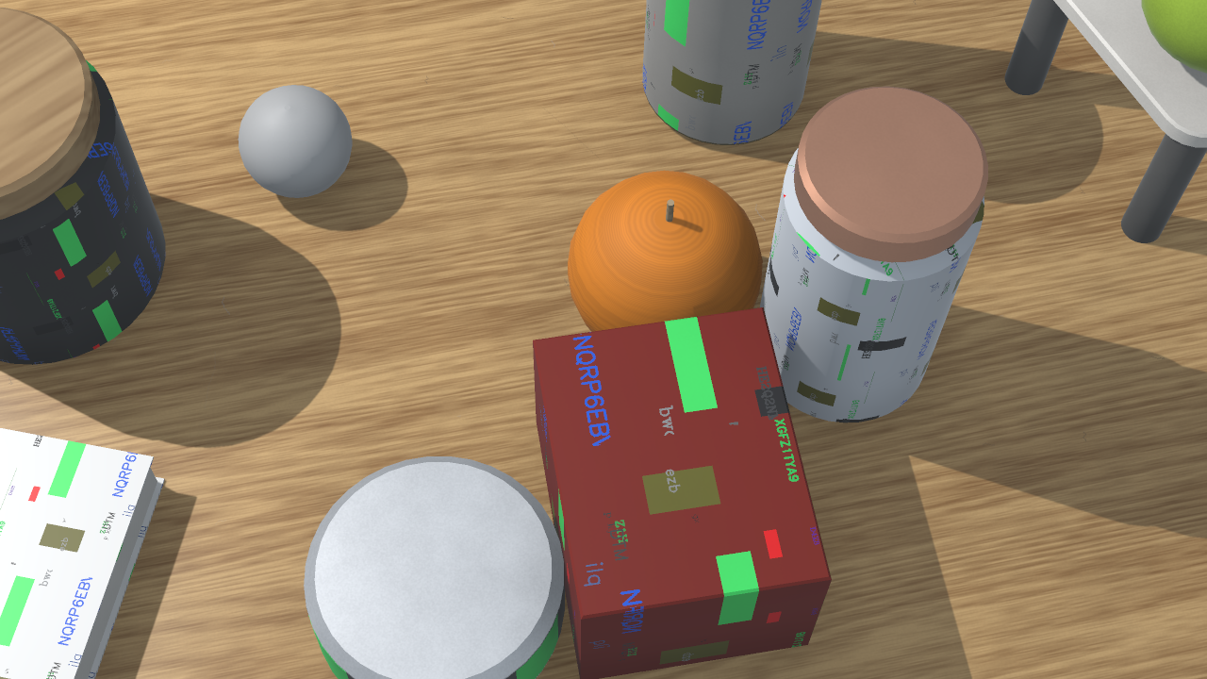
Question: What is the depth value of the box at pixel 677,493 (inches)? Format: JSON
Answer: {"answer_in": 21}

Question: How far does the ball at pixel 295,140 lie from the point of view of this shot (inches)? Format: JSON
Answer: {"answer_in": 25}

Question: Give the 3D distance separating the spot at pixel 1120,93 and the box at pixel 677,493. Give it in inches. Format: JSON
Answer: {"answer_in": 11}

